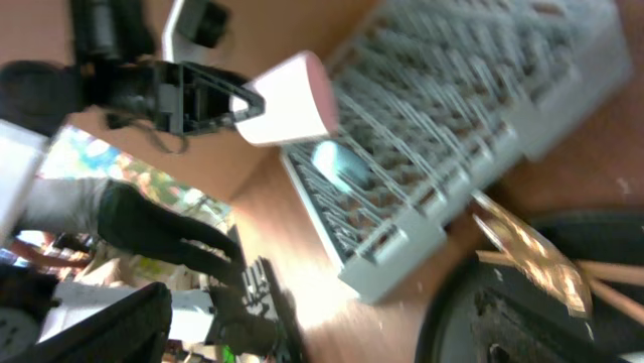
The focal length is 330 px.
> What's the distance between the gripper's fingertips and the wooden chopstick at (x=614, y=272)?
1) 203 millimetres
2) 108 millimetres
3) 381 millimetres
4) 58 millimetres
3)
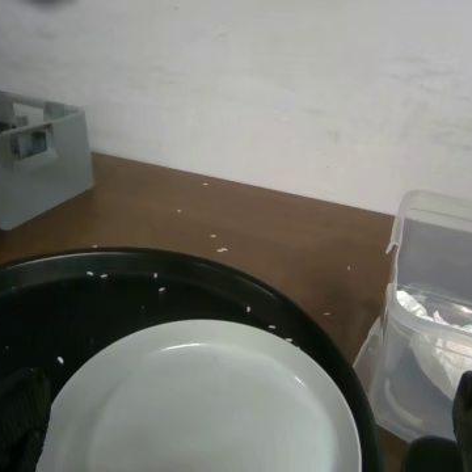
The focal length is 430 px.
> What's the distance between the gripper's fingertips and the plate at (x=202, y=397)?
1) 213 millimetres
2) 756 millimetres
3) 401 millimetres
1)
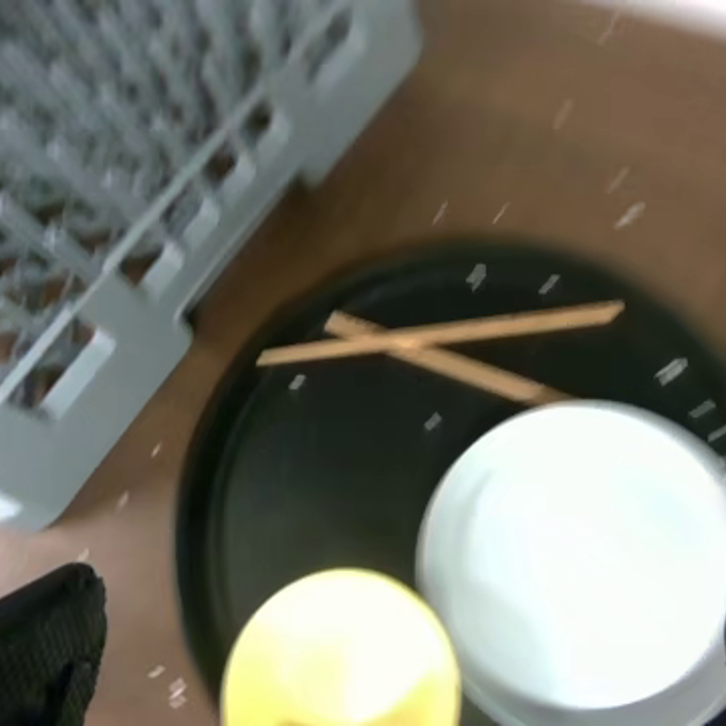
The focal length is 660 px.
> What's the distance between the gripper's fingertips and the wooden chopstick at (x=523, y=323)?
1) 546 millimetres
2) 814 millimetres
3) 366 millimetres
3)
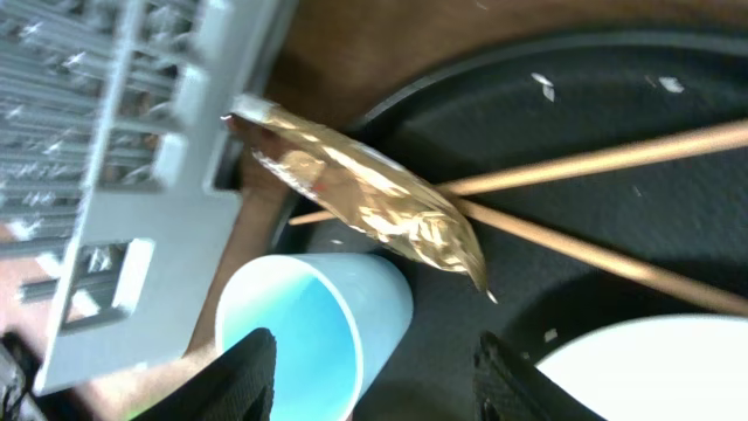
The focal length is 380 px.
> What's the distance between the gripper's fingertips and the wooden chopstick at (x=720, y=138)?
1) 103 millimetres
2) 167 millimetres
3) 273 millimetres
4) 63 millimetres
2)
